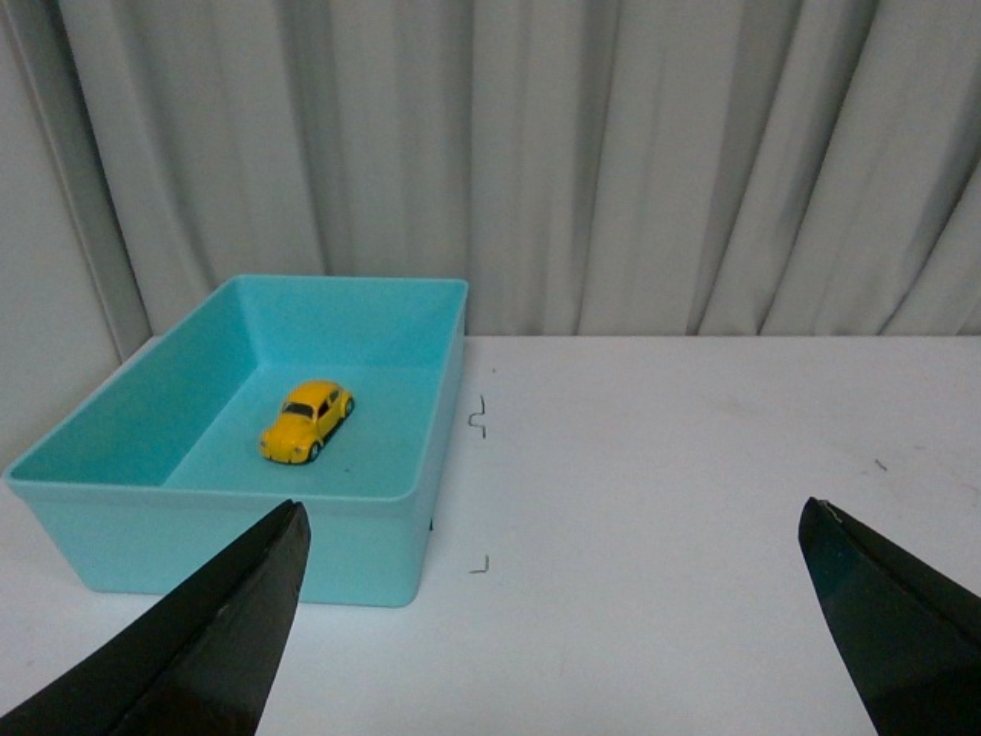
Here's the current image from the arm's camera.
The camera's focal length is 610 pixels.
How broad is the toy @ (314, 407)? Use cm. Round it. 5 cm.
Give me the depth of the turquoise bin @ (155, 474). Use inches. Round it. 19 in.
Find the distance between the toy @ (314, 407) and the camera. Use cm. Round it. 50 cm.
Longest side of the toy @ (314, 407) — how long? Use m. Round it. 0.08 m.
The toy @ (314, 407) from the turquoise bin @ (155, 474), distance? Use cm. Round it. 13 cm.
